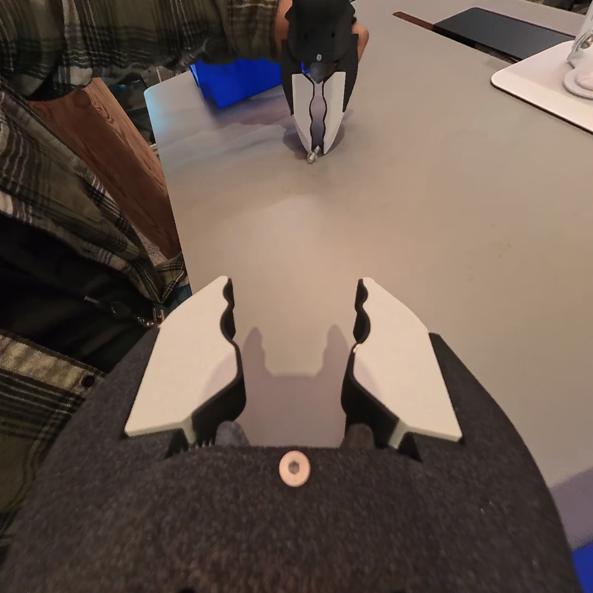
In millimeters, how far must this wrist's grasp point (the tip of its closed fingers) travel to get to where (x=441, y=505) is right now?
112

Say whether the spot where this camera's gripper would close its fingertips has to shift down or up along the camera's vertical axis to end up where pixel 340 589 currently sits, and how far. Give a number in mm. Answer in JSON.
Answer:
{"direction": "down", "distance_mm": 52}

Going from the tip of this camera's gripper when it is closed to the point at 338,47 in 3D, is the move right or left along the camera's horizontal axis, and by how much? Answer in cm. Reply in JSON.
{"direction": "right", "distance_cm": 4.9}

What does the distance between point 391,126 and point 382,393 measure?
0.436m

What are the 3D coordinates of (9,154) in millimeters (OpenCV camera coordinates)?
(-284, -141, 246)

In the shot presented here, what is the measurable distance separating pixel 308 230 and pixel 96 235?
0.898 feet

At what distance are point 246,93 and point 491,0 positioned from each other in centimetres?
53.3

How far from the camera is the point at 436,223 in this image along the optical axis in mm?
282

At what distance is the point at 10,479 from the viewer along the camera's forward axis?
20.3cm

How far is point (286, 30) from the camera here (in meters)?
0.315

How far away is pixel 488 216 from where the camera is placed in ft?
0.901

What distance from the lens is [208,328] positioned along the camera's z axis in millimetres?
89

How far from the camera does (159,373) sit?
7.3 centimetres

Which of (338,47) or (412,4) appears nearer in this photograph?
(338,47)

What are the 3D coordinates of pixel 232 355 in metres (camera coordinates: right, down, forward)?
(-0.020, 0.019, 0.078)

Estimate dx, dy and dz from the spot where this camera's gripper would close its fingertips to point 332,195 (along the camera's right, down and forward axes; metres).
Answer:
(0.048, -0.126, 0.189)

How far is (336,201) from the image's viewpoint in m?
0.326

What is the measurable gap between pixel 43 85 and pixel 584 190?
0.672 m

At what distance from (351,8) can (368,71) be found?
23.7 cm

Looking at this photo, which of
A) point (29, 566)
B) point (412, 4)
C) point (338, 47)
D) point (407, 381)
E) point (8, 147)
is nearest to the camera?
point (29, 566)

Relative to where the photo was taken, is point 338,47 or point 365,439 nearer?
point 365,439

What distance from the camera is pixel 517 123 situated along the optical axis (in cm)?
33.3

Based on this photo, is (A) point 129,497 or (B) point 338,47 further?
(B) point 338,47

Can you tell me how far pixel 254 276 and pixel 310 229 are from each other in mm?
93

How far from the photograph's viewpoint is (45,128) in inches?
11.94

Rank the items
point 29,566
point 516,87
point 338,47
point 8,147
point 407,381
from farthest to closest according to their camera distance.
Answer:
point 516,87 > point 338,47 > point 8,147 > point 407,381 > point 29,566

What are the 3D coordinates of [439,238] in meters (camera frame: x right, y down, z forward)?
(0.156, -0.064, 0.273)
